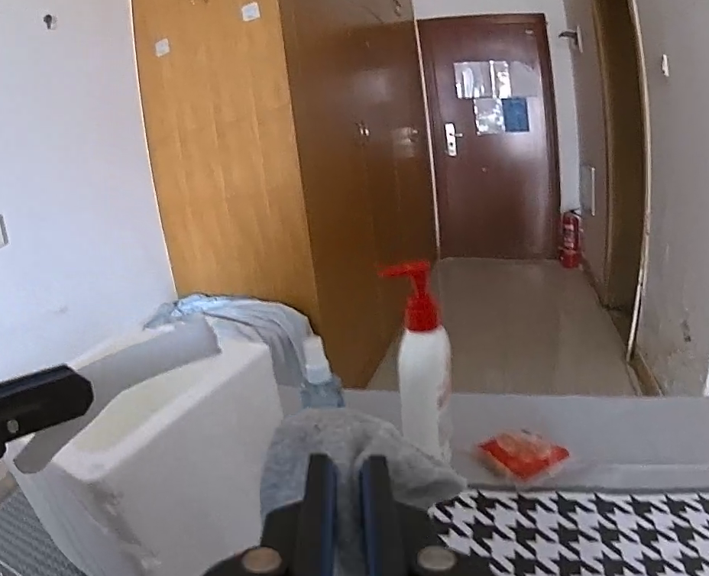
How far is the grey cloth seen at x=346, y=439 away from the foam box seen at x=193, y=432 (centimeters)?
About 16.5 cm.
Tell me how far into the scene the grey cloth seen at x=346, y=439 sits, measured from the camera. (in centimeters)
About 13.8 cm.
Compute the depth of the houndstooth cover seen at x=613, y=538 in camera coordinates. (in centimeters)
About 29.3 cm.
